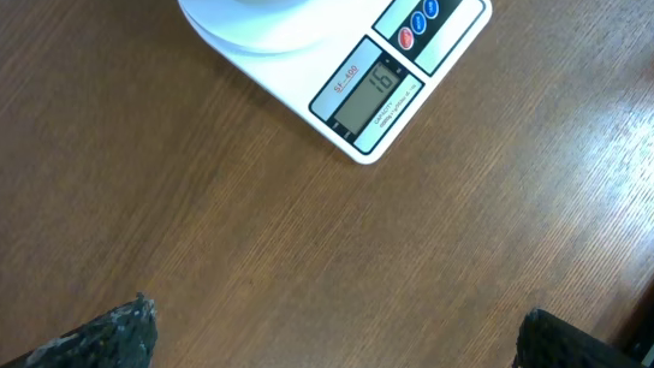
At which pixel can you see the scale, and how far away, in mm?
[391, 75], 279 mm

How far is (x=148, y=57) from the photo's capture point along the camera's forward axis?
12.35 inches

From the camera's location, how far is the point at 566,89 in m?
0.287

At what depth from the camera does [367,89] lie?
0.279 meters

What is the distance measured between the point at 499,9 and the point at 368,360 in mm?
284

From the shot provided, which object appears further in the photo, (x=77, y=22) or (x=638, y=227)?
(x=77, y=22)

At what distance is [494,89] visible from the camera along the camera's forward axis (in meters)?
0.291

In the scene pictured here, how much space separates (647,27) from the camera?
0.934ft

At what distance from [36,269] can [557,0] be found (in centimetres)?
45.4

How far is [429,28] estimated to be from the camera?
0.279 m

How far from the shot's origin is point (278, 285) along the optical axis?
29.5 centimetres

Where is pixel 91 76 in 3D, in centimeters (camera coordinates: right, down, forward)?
(-18.6, -8.5, 31.7)

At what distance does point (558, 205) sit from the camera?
0.926ft

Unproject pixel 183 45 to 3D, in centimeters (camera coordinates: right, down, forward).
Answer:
(-11.3, -10.9, 31.2)

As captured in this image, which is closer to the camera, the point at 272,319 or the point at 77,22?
the point at 272,319

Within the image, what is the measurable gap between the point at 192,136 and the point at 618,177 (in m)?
0.324

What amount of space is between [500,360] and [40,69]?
0.423m

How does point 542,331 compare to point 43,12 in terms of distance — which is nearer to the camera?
point 542,331
